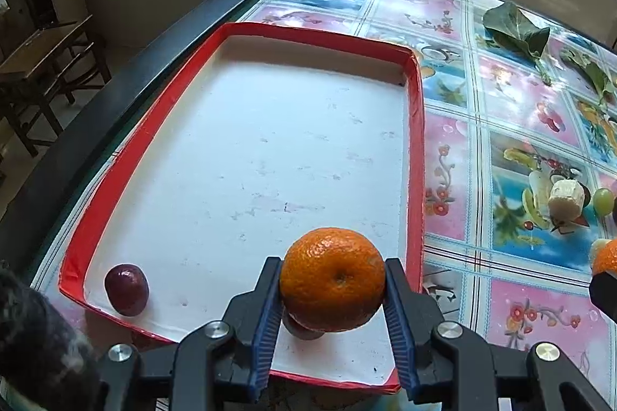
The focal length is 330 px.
- Hit the red-rimmed white tray at (x=416, y=117) sideways toward the farthest side edge of the frame. Which way is that, right or left? Format: JSON
- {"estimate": "left"}
- Which side of the dark purple fruit at (x=126, y=290), left or right in the image, would need padding to protect it from a sideways knock against the orange mandarin at (x=332, y=278)? Format: JSON
- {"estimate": "right"}
- If the two objects were actually the same size, which would look bigger in the image, the orange mandarin at (x=332, y=278) or the dark purple fruit at (x=126, y=290)? Format: JSON
- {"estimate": "the orange mandarin"}
- The arm nudges the dark purple fruit at (x=126, y=290) directly toward the orange mandarin at (x=332, y=278). In which image direction does the dark purple fruit at (x=126, y=290) move, left or right? Format: JSON
- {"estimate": "right"}
- If the two objects were actually the same size, which would look bigger in the image, the dark purple fruit at (x=126, y=290) or the orange mandarin at (x=332, y=278)? Format: JSON
- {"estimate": "the orange mandarin"}
- After a vertical flip of this frame, where would the red-rimmed white tray at (x=416, y=117) appear: left or right? Format: JSON
- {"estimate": "right"}
